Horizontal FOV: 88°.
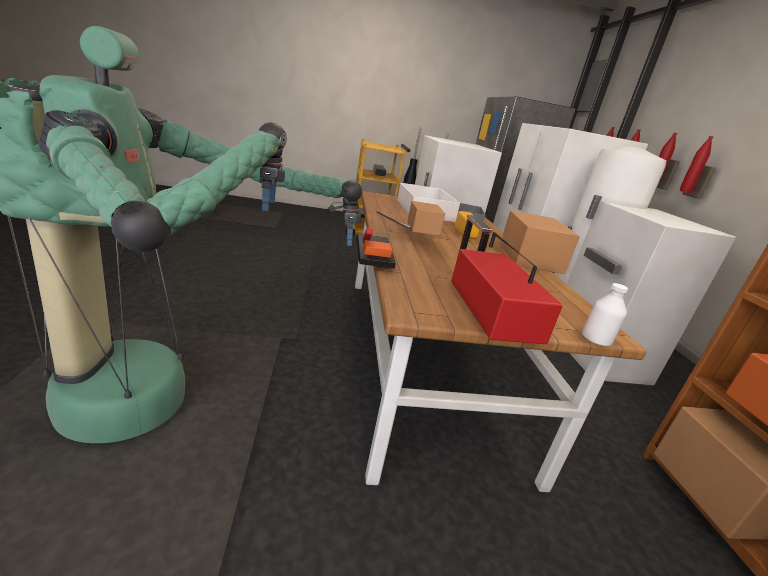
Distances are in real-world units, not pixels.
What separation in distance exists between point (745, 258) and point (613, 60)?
9.688 feet

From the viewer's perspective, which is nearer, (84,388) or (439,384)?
(84,388)

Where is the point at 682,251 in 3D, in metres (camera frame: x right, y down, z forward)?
(1.847, -0.226, 2.456)

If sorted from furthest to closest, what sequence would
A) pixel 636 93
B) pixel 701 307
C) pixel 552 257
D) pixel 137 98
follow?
pixel 137 98 → pixel 636 93 → pixel 701 307 → pixel 552 257

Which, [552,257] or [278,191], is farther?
[278,191]

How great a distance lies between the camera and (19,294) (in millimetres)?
2597

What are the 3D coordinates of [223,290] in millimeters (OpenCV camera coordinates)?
(-1248, 19, 3086)

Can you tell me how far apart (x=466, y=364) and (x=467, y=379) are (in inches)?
6.89

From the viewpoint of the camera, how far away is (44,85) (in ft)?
3.97

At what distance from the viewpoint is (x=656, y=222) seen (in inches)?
96.44

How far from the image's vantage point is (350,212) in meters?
1.66

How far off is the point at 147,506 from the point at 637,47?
595.3 cm

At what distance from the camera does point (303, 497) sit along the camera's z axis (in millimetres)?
1634

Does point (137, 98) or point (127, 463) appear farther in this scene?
point (137, 98)

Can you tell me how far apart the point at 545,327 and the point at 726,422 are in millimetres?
1283

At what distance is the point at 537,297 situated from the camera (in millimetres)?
1335

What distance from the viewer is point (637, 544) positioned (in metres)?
1.70

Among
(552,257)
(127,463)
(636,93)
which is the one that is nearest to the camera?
(127,463)

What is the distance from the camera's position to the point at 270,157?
1241 millimetres

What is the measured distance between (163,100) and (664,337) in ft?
19.86

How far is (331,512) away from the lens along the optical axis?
1.59 metres

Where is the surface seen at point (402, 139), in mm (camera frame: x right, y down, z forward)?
(262, -2106, 5631)

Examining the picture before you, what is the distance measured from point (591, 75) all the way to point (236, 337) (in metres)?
5.41
